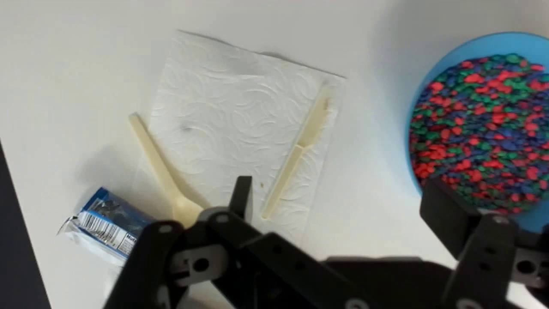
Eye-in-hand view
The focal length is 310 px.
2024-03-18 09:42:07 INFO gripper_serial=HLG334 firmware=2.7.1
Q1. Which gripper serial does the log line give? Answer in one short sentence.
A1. The gripper serial is HLG334.

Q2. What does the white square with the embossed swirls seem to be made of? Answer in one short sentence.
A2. It seems to be made of soft paper.

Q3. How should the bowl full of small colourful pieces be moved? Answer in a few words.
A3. Keep it level to avoid spilling

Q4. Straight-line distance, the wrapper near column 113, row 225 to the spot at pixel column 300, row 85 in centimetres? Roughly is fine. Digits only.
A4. 23

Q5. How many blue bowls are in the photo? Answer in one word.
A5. One

